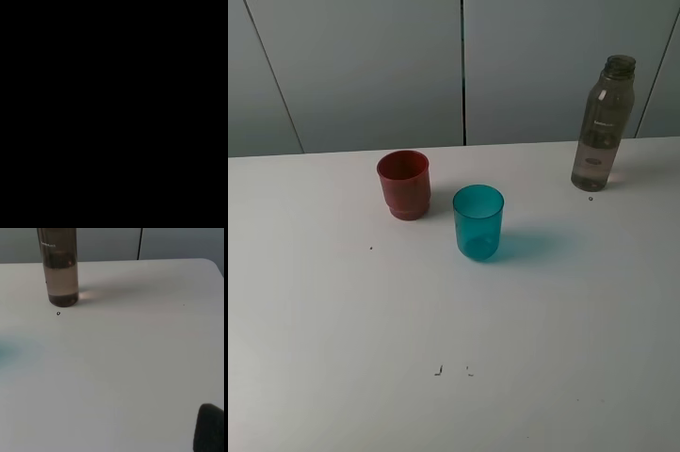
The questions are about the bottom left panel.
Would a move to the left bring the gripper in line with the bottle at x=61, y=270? yep
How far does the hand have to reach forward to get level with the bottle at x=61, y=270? The remaining forward travel before the fingers are even with the bottle at x=61, y=270 is 14.7 inches.
